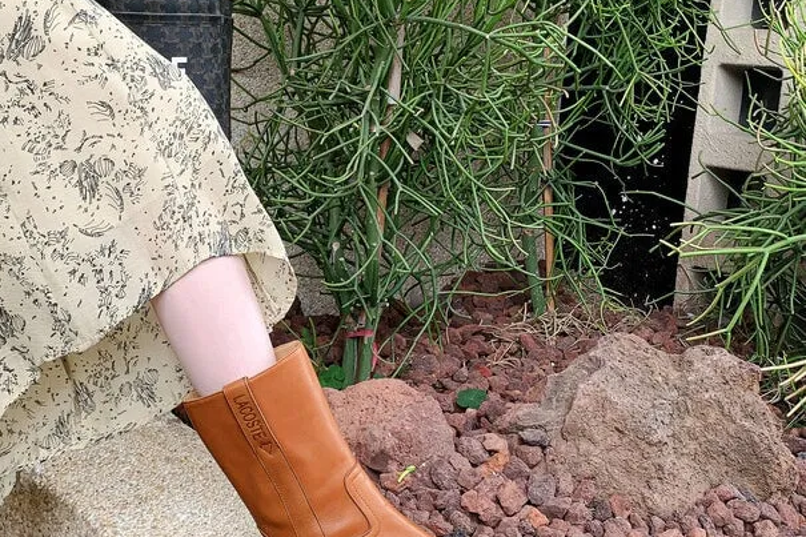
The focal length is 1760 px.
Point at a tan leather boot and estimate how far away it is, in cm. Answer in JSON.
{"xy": [352, 531], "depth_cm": 156.2}
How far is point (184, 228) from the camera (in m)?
1.56
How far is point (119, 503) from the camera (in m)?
1.95
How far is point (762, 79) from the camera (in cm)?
253.0
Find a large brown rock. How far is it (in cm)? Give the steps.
Position in the image: (662, 425)
Endpoints: (513, 412), (788, 449)
Apparent span = √((788 − 513)² + (449 − 412)²) = 277 px
Actual span ≈ 31.2 cm
Distance = focal length × actual span / apparent span = 1760 × 31.2 / 277 = 198.2 cm
